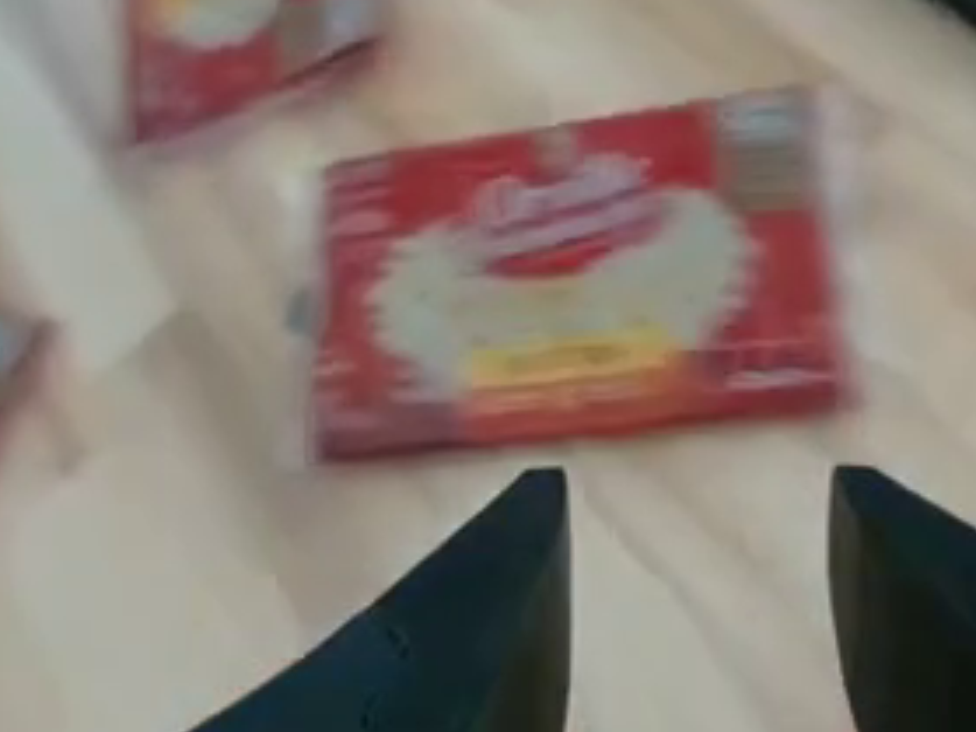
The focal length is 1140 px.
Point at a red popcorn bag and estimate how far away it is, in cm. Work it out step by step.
Position in the image: (578, 271)
Edges: (321, 300), (829, 248)
Size in the image = √((829 − 321)² + (300 − 248)²) = 511 px
True size ≈ 15.9 cm
Distance from the camera = focal length × true size ÷ size in the image = 1140 × 15.9 ÷ 511 = 35.5 cm
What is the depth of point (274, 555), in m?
0.346
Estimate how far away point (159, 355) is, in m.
0.390
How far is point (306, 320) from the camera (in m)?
0.381
